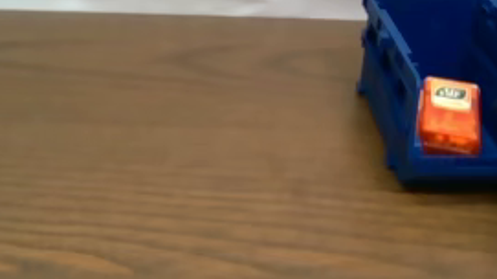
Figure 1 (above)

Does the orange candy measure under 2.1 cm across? Nope.
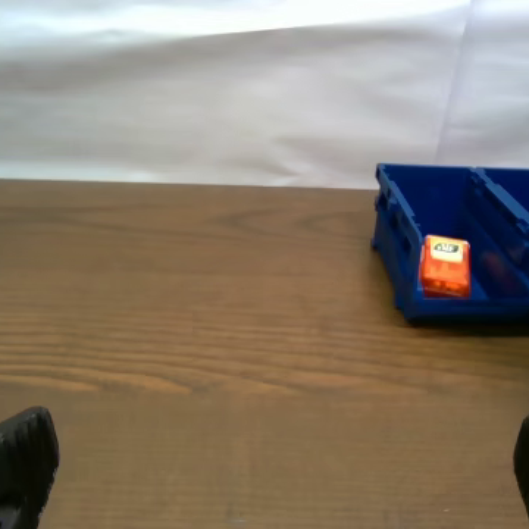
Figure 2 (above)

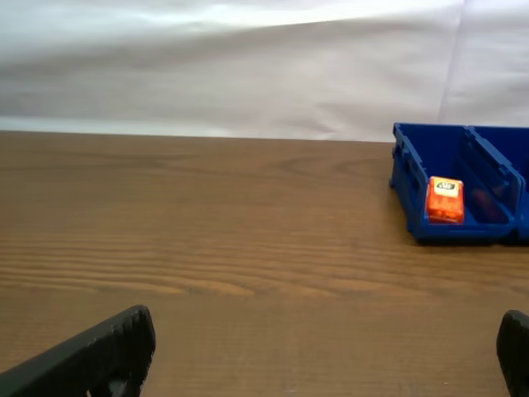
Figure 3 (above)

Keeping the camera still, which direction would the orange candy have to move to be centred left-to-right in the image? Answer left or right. Left.
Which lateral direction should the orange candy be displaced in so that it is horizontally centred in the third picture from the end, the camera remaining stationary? Left.
